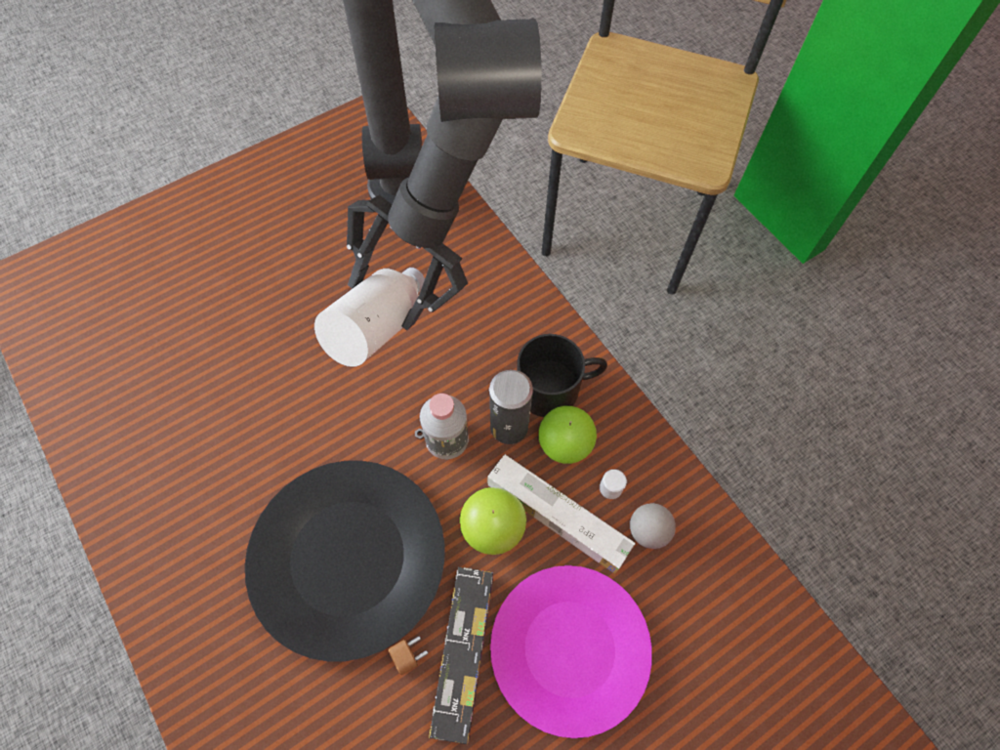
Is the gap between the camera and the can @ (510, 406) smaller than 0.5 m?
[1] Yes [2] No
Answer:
[2]
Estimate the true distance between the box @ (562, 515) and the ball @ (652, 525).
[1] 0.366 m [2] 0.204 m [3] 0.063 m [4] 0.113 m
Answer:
[4]
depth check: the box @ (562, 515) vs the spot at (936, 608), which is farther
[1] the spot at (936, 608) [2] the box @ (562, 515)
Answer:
[1]
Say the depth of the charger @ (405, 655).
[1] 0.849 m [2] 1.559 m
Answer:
[1]
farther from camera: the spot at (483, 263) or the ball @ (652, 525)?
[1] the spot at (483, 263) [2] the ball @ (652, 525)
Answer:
[1]
